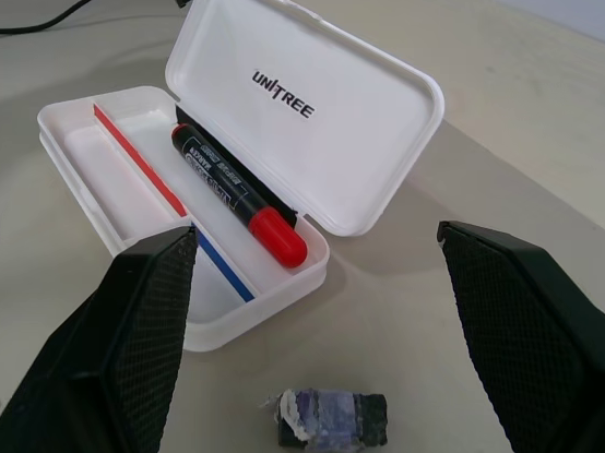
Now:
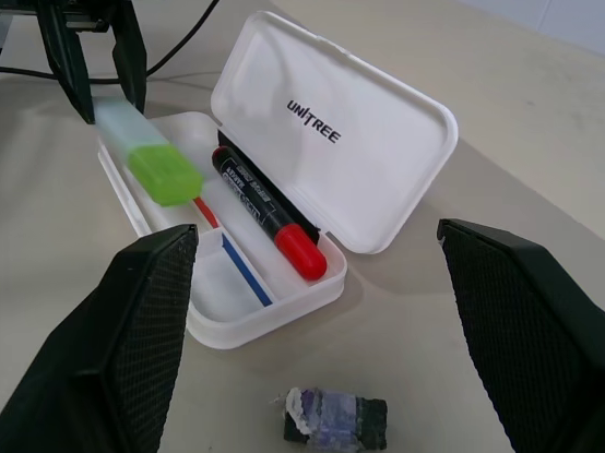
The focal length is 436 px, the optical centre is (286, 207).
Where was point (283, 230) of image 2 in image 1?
[258, 215]
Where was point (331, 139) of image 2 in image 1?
[304, 113]
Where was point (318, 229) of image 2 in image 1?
[295, 212]
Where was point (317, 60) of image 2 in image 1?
[284, 27]
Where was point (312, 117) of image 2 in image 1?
[282, 90]
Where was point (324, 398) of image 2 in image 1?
[320, 399]
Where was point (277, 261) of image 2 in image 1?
[253, 249]
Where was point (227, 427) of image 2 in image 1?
[216, 438]
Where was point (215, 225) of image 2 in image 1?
[183, 213]
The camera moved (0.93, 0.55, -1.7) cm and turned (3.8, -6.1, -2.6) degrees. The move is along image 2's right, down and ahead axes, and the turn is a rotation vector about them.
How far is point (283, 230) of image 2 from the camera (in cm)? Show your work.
Same point in image 1: (258, 215)
Lens distortion: small
With the camera's turn undone = (258, 215) rotated by (-3.8, 6.1, 2.6) degrees = (303, 244)
Disparity in x = 303 − 283 = 20 px
Pixels from centre = 303 − 286 = 17 px
Depth = (focal length × move right − pixels from centre × move ahead) / disparity = (436 × 0.93 − 17 × (-1.7)) / 20 = (405.48 − (-28.9)) / 20 = 434.38 / 20 = 21.7 cm
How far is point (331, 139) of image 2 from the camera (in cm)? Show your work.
Same point in image 1: (304, 113)
Lens distortion: small
With the camera's turn undone = (304, 113) rotated by (-3.8, 6.1, 2.6) degrees = (354, 144)
Disparity in x = 354 − 331 = 23 px
Pixels from centre = 354 − 286 = 68 px
Depth = (focal length × move right − pixels from centre × move ahead) / disparity = (436 × 0.93 − 68 × (-1.7)) / 23 = (405.48 − (-115.6)) / 23 = 521.08 / 23 = 22.7 cm
